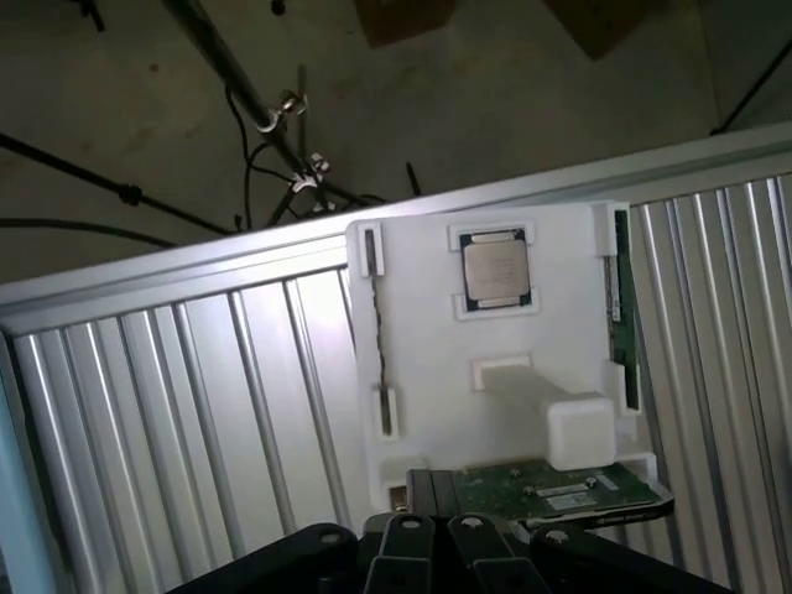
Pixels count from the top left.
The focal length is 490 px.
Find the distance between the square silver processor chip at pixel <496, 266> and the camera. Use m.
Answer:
0.327 m
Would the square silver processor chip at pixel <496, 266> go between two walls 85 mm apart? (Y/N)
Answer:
Y
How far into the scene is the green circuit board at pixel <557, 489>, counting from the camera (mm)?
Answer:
295 mm
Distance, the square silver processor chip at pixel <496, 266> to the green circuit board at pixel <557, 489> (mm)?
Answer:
145 mm
